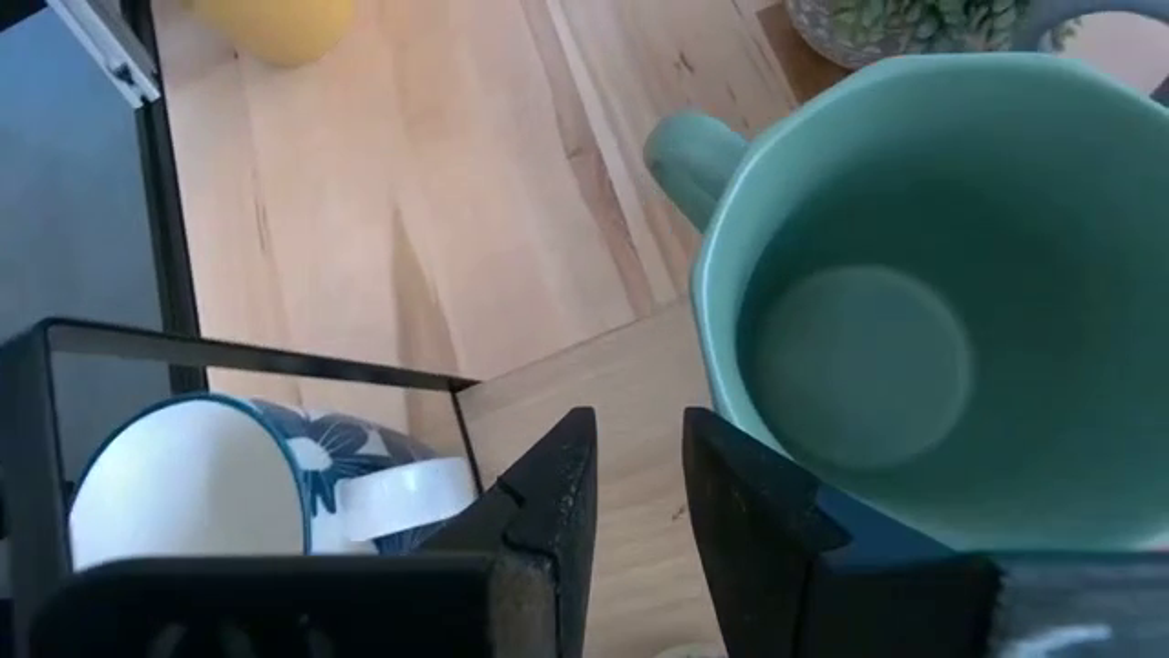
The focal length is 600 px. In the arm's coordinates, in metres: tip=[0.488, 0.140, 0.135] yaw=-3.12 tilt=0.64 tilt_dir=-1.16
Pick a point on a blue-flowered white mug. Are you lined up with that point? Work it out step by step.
Blue-flowered white mug: pixel (229, 476)
Where the gripper would land, going straight down: (716, 453)
Error right in the image ≈ -0.129 m
Error up in the image ≈ -0.009 m
Image right, in the arm's axes = (cos(yaw), sin(yaw)) = (cos(-3.12), sin(-3.12)) = (-1.000, -0.022)
Image up, in the arm's axes = (-sin(yaw), cos(yaw)) = (0.022, -1.000)
Move = error right × image right + error up × image up = -0.129 × (-1.000, -0.022) + (-0.009) × (0.022, -1.000) = (0.129, 0.012) m
Goal = tip + move = (0.488, 0.140) + (0.129, 0.012) = (0.617, 0.152) m
Distance to move = √(0.129² + 0.012²) = 0.130 m
Lined up (within 0.02 m)? 0.130 ≥ 0.02, so no
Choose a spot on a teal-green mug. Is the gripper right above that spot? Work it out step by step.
Teal-green mug: pixel (932, 280)
Where the gripper would land, going straight down: (716, 453)
Error right in the image ≈ 0.068 m
Error up in the image ≈ 0.046 m
Image right, in the arm's axes = (cos(yaw), sin(yaw)) = (cos(-3.12), sin(-3.12)) = (-1.000, -0.022)
Image up, in the arm's axes = (-sin(yaw), cos(yaw)) = (0.022, -1.000)
Move = error right × image right + error up × image up = 0.068 × (-1.000, -0.022) + 0.046 × (0.022, -1.000) = (-0.067, -0.047) m
Goal = tip + move = (0.488, 0.140) + (-0.067, -0.047) = (0.421, 0.093) m
Distance to move = √((-0.067)² + (-0.047)²) = 0.082 m
Lined up (within 0.02 m)? 0.082 ≥ 0.02, so no
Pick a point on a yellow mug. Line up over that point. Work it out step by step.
Yellow mug: pixel (285, 30)
Where the gripper would land, going straight down: (716, 453)
Error right in the image ≈ -0.208 m
Error up in the image ≈ 0.215 m
Image right, in the arm's axes = (cos(yaw), sin(yaw)) = (cos(-3.12), sin(-3.12)) = (-1.000, -0.022)
Image up, in the arm's axes = (-sin(yaw), cos(yaw)) = (0.022, -1.000)
Move = error right × image right + error up × image up = -0.208 × (-1.000, -0.022) + 0.215 × (0.022, -1.000) = (0.213, -0.210) m
Goal = tip + move = (0.488, 0.140) + (0.213, -0.210) = (0.701, -0.070) m
Distance to move = √(0.213² + (-0.210)²) = 0.299 m
Lined up before moving (within 0.02 m)? 0.299 ≥ 0.02, so no
